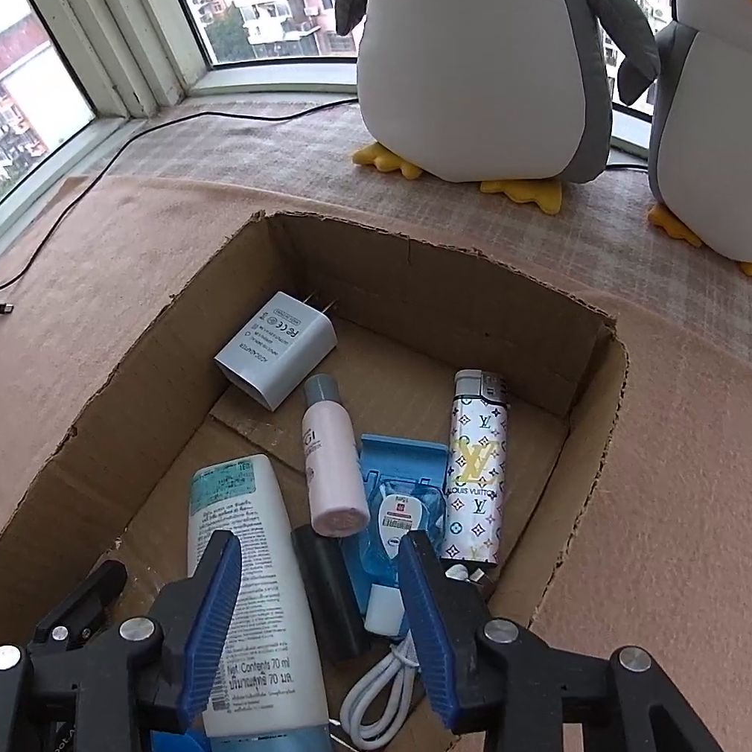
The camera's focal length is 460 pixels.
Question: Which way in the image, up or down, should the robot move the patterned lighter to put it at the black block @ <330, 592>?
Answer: Down.

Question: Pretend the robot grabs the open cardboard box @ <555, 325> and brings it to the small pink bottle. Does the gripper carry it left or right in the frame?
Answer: Left.

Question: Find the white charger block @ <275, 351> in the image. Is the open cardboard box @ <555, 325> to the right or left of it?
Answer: Right.

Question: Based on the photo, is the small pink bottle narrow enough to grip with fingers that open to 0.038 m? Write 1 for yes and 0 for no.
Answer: 1

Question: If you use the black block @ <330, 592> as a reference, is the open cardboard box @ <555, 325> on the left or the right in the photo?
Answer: Right.

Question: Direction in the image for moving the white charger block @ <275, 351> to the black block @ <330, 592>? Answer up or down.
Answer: Down.

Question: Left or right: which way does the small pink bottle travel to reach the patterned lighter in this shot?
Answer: Right.

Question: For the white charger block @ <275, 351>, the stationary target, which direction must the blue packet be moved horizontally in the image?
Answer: Left.

